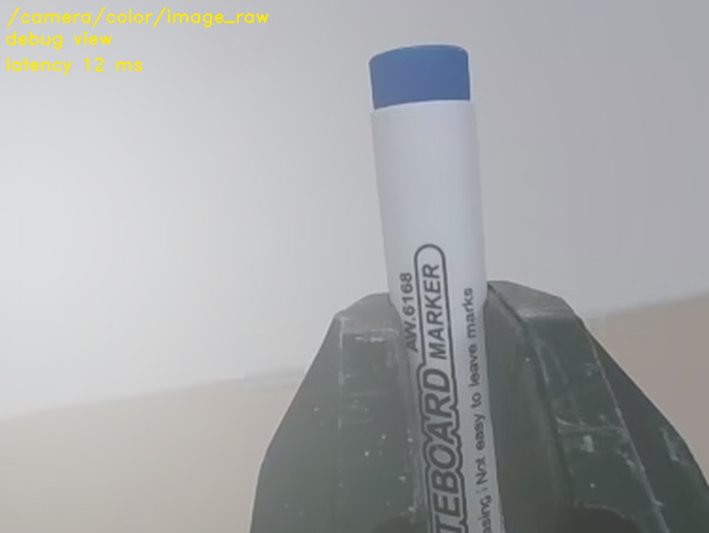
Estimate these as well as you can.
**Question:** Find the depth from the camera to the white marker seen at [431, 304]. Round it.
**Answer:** Somewhere near 9 centimeters.

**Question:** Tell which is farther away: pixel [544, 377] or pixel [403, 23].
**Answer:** Pixel [403, 23] is more distant.

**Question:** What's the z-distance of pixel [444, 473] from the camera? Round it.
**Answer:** Somewhere near 9 centimeters.

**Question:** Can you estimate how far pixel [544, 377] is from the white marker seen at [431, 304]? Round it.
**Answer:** Around 2 centimeters.

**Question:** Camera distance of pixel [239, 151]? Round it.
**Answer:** Approximately 58 centimeters.

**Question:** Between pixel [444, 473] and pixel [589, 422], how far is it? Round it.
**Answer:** approx 3 centimeters

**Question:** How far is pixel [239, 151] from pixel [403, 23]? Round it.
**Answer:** ~16 centimeters

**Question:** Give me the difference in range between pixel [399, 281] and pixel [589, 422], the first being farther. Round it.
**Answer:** Roughly 3 centimeters farther from the camera.

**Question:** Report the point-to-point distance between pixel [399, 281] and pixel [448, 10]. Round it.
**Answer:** Looks like 49 centimeters.

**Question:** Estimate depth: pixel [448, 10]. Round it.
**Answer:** Maybe 54 centimeters.

